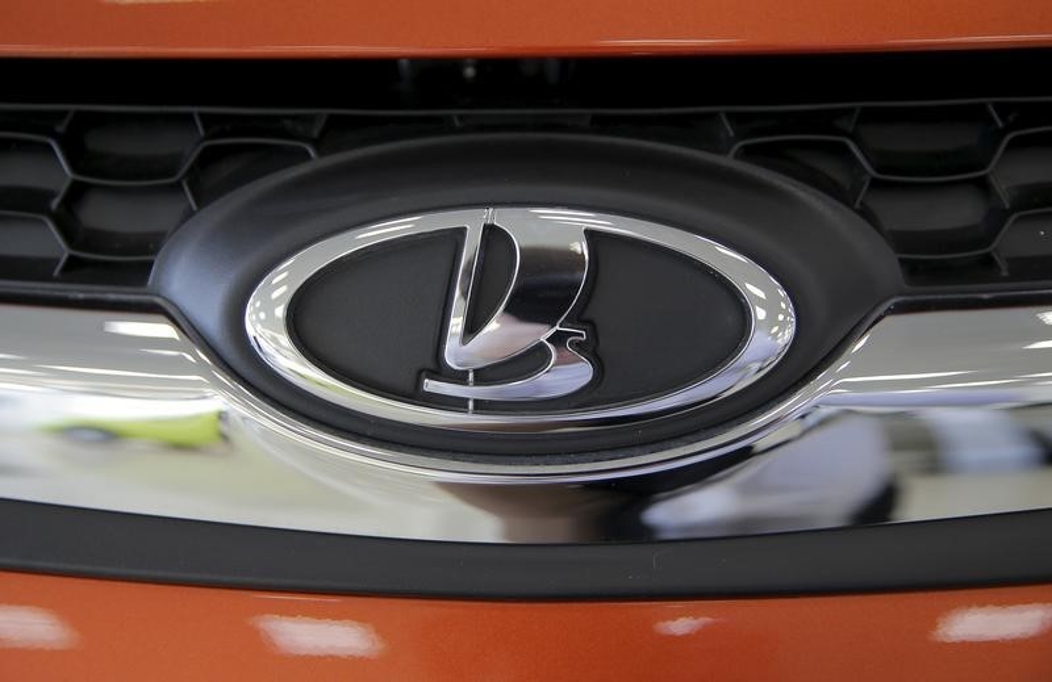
Measure the straight-line distance from the oval badge at (517, 321) to the chrome car emblem at (521, 321). (Unit: cm) Leave out the unit. -> 0.1
How far does the chrome car emblem at (521, 321) extend at its longest (cm)? Leave out the unit. -> 14.8
Next: overall length of the oval badge at (517, 321). (Unit: cm) Leave out the unit. -> 15.0
